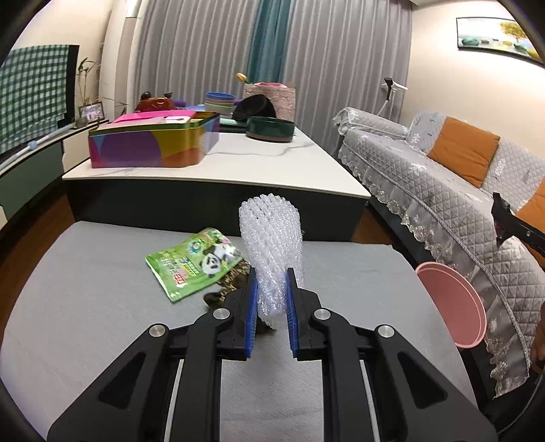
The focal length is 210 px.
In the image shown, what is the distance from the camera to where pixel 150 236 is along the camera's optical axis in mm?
308

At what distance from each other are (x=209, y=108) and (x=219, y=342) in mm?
819

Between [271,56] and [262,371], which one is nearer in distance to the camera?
[262,371]

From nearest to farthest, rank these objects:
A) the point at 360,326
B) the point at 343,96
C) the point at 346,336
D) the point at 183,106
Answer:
the point at 346,336 < the point at 360,326 < the point at 183,106 < the point at 343,96

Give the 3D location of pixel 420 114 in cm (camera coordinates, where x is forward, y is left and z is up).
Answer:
(137.7, -135.4, 98.3)

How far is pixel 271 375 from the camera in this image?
16.9cm

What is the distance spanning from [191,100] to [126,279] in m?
2.050

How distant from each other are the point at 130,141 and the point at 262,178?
0.236 meters

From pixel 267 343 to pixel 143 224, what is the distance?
28.1 centimetres

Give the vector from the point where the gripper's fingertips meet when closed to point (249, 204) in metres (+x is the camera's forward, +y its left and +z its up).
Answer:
(0.018, 0.017, 0.047)

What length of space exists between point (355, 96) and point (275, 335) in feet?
7.669

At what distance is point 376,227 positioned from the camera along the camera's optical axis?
3.445 ft

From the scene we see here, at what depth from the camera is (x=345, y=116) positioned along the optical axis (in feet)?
4.895

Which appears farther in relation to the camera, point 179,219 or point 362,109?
point 362,109

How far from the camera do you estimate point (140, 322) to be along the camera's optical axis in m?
0.187

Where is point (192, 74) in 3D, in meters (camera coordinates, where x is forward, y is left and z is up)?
(1.561, 0.782, 1.441)

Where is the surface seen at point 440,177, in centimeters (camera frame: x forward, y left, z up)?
(67.2, -72.1, 19.2)

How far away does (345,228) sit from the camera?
1.164ft

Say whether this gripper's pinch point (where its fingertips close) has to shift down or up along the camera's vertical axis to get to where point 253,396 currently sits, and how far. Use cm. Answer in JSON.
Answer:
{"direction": "down", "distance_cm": 13.1}

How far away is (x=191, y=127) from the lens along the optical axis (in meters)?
0.290

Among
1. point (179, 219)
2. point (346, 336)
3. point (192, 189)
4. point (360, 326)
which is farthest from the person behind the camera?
point (179, 219)

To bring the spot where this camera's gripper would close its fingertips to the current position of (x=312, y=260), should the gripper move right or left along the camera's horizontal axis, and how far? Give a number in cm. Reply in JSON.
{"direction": "right", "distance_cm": 6.2}

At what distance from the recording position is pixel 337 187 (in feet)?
1.069

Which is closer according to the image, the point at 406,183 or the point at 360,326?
the point at 360,326

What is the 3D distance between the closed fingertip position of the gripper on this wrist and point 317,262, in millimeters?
203

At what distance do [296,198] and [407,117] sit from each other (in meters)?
2.295

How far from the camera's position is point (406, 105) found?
5.624ft
